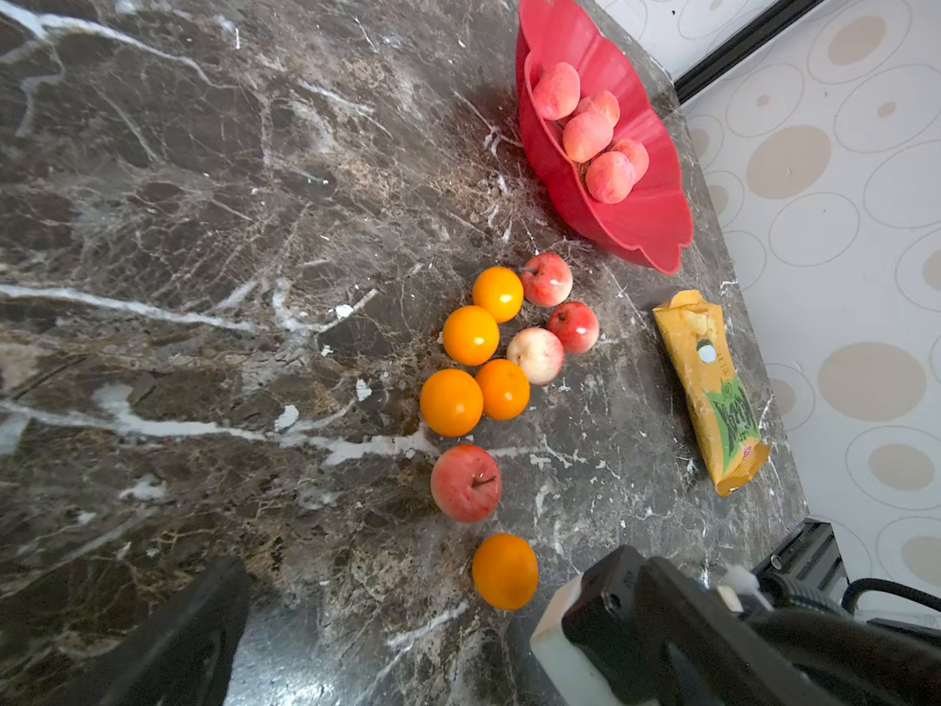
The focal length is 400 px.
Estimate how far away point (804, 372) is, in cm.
61.8
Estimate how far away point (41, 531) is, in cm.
12.4
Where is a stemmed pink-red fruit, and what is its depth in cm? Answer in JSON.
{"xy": [466, 483], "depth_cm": 18.8}
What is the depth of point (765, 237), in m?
0.658
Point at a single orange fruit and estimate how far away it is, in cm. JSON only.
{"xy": [505, 571], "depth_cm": 19.2}
